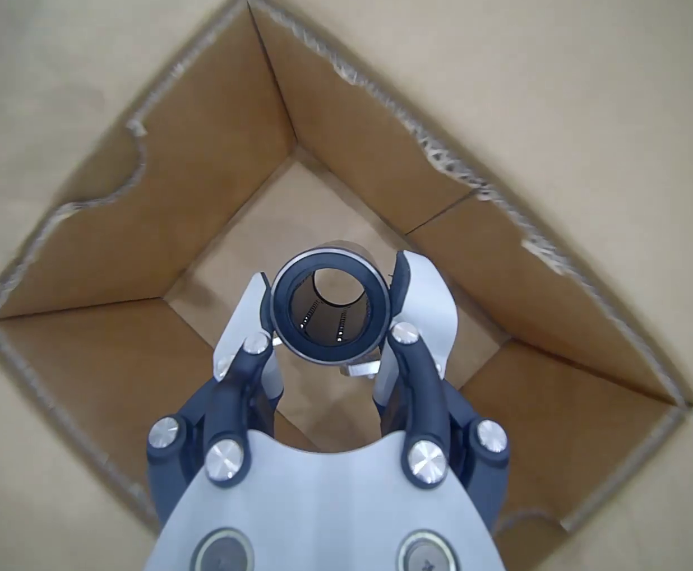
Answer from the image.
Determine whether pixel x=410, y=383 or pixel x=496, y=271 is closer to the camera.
pixel x=410, y=383
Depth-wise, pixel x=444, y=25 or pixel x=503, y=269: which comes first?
pixel x=444, y=25
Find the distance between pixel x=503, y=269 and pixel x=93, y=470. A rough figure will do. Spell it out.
two hundred forty millimetres
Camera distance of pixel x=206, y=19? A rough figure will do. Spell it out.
one hundred eight millimetres
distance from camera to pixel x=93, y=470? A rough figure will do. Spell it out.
one hundred twenty-three millimetres
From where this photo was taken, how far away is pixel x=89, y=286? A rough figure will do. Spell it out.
one hundred seventy-eight millimetres
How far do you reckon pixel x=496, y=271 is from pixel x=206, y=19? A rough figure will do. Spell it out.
one hundred ninety-seven millimetres
